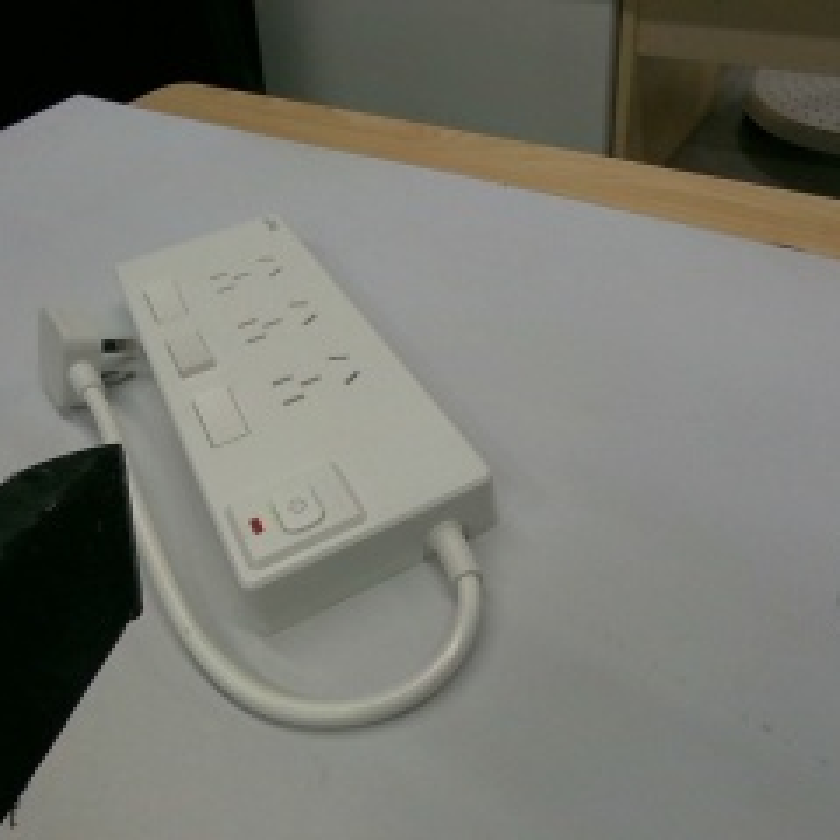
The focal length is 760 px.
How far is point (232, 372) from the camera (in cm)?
29.3
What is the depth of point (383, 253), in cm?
39.5
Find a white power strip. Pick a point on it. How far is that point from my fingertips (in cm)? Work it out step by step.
Where the fingertips would meet: pixel (478, 463), depth: about 11.2 cm
White power strip: pixel (334, 463), depth: about 25.2 cm
Ahead = object depth - fingertip depth = 25.2 - 11.2 = 14.0 cm
Right of the fingertips: about -3.7 cm
Down from the fingertips: about 0.8 cm
Distance = sqrt(ahead^2 + right^2 + down^2) = sqrt(14.0^2 + (-3.7)^2 + 0.8^2) = 14.5 cm
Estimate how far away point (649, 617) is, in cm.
22.6
